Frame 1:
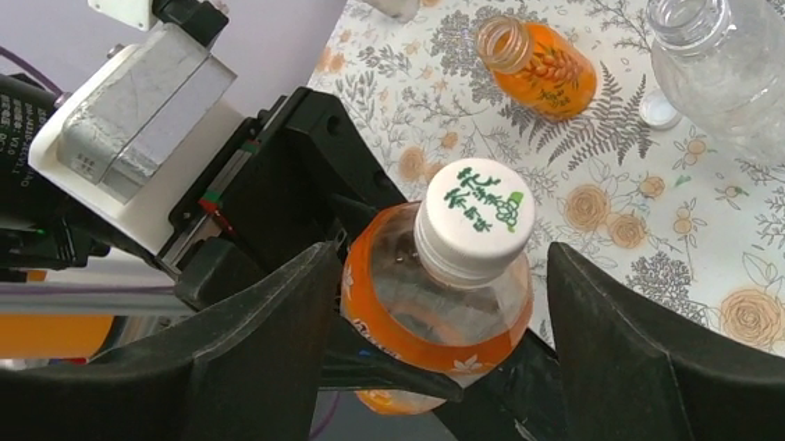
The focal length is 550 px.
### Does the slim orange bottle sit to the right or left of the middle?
right

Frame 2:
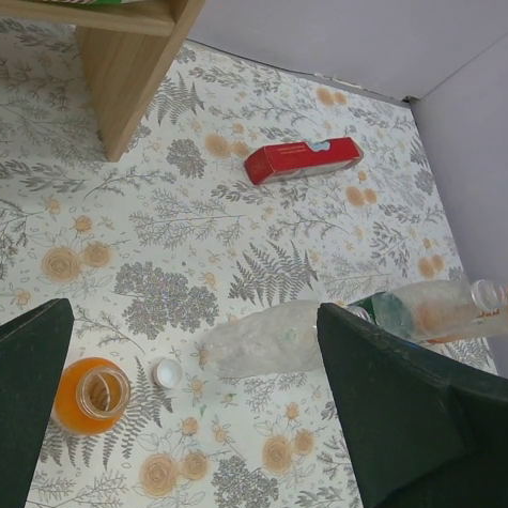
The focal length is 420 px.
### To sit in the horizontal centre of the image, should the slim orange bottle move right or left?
right

